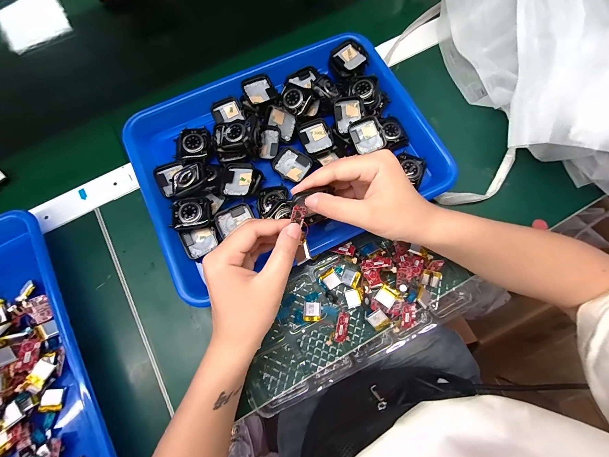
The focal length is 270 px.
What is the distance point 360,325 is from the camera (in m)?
0.297

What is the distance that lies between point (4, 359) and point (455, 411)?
45.0 centimetres

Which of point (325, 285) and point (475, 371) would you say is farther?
point (475, 371)

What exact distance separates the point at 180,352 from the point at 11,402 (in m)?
0.159

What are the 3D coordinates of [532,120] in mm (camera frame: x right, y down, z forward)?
(242, -114, 291)

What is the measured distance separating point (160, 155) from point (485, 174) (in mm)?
404

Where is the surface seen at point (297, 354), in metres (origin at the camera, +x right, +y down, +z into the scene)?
(-0.008, 0.132, 0.288)

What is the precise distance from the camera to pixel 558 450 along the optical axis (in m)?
0.215

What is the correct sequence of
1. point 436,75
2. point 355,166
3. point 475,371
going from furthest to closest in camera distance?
1. point 475,371
2. point 436,75
3. point 355,166

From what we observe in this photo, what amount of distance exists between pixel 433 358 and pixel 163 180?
458 mm

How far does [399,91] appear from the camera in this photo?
1.094 feet

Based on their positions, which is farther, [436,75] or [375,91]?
[436,75]

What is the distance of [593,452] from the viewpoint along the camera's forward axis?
0.201m

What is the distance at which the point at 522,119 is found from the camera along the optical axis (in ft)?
0.970

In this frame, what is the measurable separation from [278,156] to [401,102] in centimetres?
16.2

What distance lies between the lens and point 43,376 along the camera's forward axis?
10.77 inches

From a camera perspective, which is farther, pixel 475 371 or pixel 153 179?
pixel 475 371

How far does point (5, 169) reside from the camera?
381 millimetres

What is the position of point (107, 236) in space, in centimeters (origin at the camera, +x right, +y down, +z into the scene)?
(-23.5, 0.9, 32.7)

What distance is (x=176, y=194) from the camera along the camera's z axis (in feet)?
0.979

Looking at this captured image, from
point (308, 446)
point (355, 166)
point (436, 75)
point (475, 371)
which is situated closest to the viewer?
point (355, 166)

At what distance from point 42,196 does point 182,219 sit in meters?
0.294

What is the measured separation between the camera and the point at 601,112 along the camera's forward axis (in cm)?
26.3
